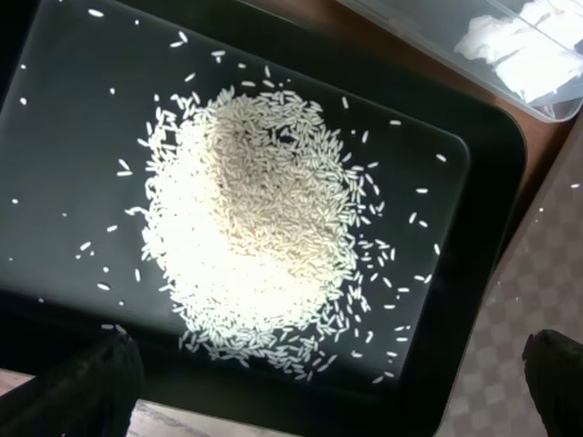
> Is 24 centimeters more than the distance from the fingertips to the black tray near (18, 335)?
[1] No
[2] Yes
2
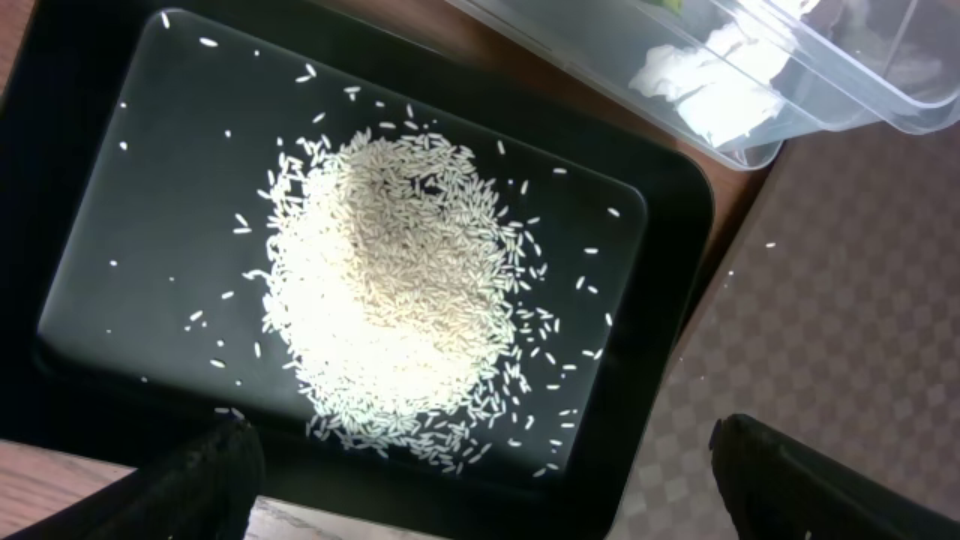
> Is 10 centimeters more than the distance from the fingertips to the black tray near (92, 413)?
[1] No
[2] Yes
1
